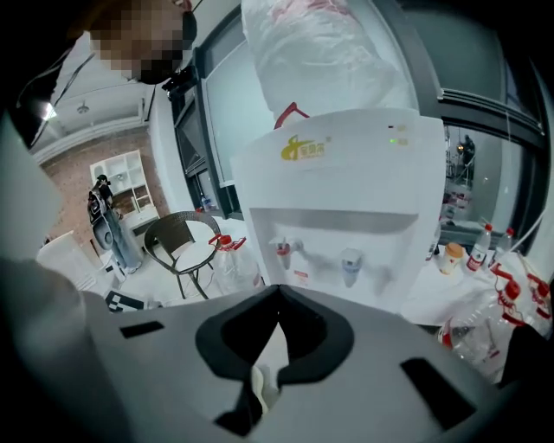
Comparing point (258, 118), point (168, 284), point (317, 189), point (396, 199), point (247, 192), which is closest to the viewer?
point (396, 199)

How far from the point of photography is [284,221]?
0.795 ft

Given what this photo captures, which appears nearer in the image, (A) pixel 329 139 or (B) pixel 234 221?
(A) pixel 329 139

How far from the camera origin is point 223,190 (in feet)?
4.565

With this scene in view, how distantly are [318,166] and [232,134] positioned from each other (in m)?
1.221

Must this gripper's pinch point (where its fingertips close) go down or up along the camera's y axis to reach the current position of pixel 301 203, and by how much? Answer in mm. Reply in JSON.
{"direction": "up", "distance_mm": 75}

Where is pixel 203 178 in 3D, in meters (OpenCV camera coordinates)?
(-1.093, -0.605, 1.680)

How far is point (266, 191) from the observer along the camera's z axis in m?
0.191

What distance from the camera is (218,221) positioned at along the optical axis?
57.95 inches

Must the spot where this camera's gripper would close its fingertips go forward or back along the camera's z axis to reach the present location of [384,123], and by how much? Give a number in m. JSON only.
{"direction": "back", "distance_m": 0.023}

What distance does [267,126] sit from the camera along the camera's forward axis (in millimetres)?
809

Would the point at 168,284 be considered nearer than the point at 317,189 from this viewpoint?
No

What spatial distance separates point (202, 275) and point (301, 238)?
135.3cm

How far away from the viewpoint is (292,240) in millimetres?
244

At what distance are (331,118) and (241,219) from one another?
1301 millimetres

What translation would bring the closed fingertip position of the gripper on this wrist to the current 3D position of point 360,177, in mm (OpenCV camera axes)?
(88, -96, 10)

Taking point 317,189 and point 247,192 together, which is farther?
point 247,192

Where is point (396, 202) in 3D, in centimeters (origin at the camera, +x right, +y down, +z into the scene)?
(11.6, -1.9, 10.4)

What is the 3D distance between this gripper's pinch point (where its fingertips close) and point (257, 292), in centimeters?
1.9

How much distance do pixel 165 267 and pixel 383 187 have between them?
3.074ft

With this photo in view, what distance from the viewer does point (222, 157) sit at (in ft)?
3.991

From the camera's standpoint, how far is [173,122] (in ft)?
4.635

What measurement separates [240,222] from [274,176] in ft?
3.851

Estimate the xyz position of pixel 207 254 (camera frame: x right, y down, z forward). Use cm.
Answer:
(-46.6, 21.9, 76.3)

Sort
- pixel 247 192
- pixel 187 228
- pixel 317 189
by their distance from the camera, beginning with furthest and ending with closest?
pixel 187 228, pixel 247 192, pixel 317 189

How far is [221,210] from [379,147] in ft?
5.072

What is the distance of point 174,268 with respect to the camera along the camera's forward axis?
2.043 ft
